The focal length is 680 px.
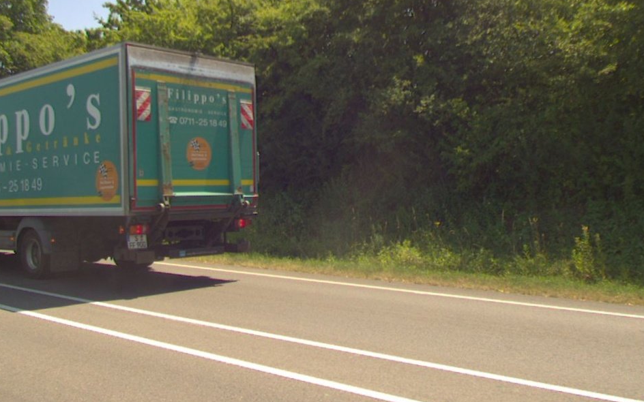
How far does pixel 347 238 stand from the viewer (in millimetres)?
15541

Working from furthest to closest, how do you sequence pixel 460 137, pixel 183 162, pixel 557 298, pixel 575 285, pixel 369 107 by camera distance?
pixel 369 107, pixel 460 137, pixel 575 285, pixel 557 298, pixel 183 162

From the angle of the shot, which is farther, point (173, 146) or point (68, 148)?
point (68, 148)

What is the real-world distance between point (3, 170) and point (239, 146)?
16.5 ft

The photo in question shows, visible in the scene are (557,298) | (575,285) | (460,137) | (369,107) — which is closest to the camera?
(557,298)

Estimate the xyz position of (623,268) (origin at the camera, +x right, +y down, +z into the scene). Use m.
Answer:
(4.91, 1.07, 11.56)

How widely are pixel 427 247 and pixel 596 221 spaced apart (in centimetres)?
319

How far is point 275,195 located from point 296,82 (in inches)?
70.2

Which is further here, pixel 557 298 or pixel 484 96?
pixel 484 96

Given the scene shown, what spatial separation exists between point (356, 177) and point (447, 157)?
289cm

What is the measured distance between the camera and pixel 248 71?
31.6 ft

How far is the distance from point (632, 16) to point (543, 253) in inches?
187

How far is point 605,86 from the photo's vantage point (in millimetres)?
13970

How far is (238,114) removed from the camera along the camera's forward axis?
31.0 ft

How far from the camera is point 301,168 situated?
1050 cm

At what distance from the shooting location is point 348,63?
1675 cm

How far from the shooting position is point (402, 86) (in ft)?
49.1

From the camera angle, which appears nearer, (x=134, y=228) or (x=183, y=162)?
(x=183, y=162)

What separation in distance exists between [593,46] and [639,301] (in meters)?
5.93

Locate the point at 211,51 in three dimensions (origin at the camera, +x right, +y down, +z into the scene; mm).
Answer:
(-1506, -1971, 9070)

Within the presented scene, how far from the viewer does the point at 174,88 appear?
877 cm

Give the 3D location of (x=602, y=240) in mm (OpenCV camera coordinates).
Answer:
(4316, 589, 10888)

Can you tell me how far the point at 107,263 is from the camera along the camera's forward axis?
10.5 m
